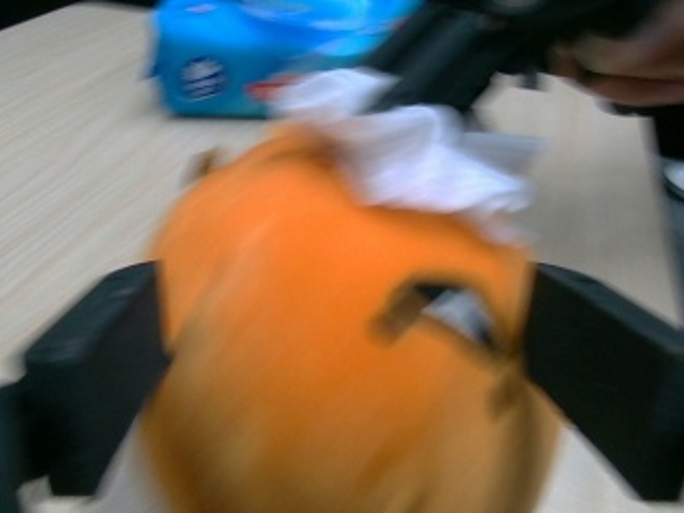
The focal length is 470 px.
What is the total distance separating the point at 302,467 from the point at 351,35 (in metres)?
0.293

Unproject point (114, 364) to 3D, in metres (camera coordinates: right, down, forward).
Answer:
(-0.033, 0.016, 0.065)

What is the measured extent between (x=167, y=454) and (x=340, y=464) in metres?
0.040

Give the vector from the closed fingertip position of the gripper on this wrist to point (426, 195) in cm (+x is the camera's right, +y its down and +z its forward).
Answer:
(2.1, -2.2, 0.1)

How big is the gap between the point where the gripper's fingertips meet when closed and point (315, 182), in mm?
27

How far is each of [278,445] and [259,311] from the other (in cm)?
2.7

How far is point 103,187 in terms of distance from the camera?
268 millimetres

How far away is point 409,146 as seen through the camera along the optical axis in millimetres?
114

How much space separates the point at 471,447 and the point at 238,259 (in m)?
0.063

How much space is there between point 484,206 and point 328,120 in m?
0.044

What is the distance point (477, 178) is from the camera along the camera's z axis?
12.1cm

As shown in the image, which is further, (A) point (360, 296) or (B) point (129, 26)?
(B) point (129, 26)

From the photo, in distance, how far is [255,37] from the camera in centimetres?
29.7

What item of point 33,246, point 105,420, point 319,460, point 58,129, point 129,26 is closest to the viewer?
point 105,420

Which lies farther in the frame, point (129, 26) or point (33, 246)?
point (129, 26)

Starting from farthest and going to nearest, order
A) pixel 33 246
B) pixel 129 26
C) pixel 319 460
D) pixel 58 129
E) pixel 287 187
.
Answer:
pixel 129 26 > pixel 58 129 > pixel 33 246 > pixel 287 187 > pixel 319 460

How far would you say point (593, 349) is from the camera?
7.7cm

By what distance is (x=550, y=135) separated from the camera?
0.338m

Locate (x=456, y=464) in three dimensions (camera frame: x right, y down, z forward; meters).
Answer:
(0.023, 0.042, 0.095)

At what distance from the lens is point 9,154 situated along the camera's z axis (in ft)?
0.942

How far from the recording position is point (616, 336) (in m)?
0.072

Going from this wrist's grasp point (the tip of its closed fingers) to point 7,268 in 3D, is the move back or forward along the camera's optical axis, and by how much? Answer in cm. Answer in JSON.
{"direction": "forward", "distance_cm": 10.2}

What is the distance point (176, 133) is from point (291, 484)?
0.280 metres

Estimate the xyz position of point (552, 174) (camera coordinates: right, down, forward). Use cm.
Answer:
(13.1, -5.2, 30.2)

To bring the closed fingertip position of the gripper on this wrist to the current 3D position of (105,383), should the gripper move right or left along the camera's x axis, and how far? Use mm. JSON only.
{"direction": "left", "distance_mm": 33}

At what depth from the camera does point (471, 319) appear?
10.7cm

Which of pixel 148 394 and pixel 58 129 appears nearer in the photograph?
pixel 148 394
